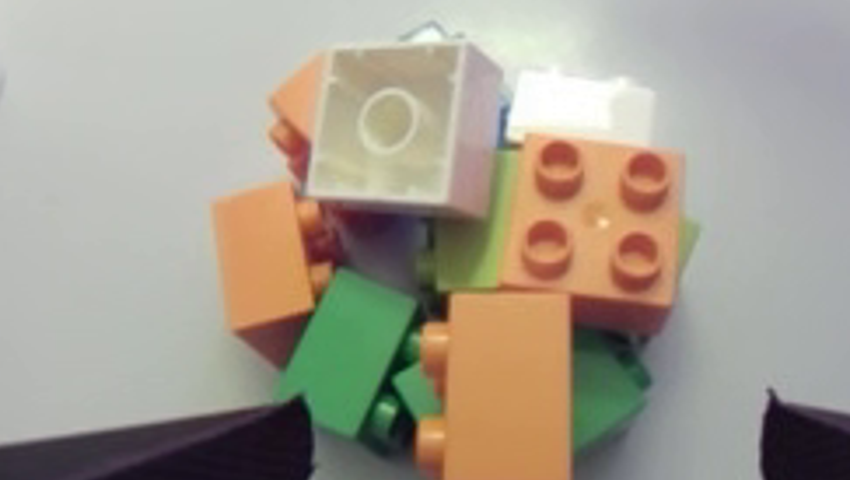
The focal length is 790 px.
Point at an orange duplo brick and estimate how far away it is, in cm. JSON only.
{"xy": [501, 355], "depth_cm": 12.2}
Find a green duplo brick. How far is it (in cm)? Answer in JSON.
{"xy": [362, 324], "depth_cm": 15.5}
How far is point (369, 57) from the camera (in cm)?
15.1
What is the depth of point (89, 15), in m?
0.230
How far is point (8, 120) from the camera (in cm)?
21.4
